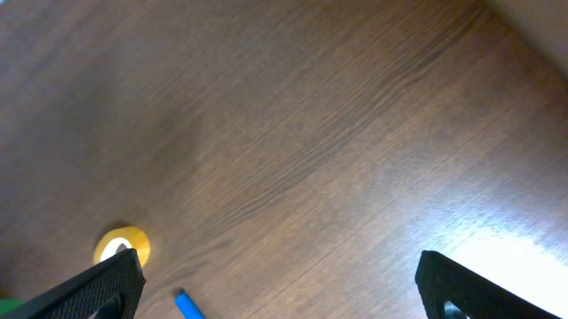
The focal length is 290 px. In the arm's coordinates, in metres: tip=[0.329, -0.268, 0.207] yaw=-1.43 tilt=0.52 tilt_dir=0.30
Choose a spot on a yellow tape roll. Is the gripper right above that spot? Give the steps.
Yellow tape roll: pixel (127, 236)
Spot straight below the gripper: (300, 208)
Offset right in the picture ≈ -0.186 m
Offset up in the picture ≈ -0.031 m
Picture right, in the arm's axes = (cos(yaw), sin(yaw)) = (cos(-1.43), sin(-1.43)) = (0.140, -0.990)
Picture up, in the arm's axes = (-sin(yaw), cos(yaw)) = (0.990, 0.140)
Move = offset right · picture right + offset up · picture up = -0.186 · (0.140, -0.990) + (-0.031) · (0.990, 0.140) = (-0.057, 0.180) m
Goal = tip + move = (0.329, -0.268) + (-0.057, 0.180) = (0.272, -0.088) m
Length of the move = √((-0.057)² + 0.180²) = 0.189 m
Lined up (within 0.02 m)? 0.189 ≥ 0.02, so no
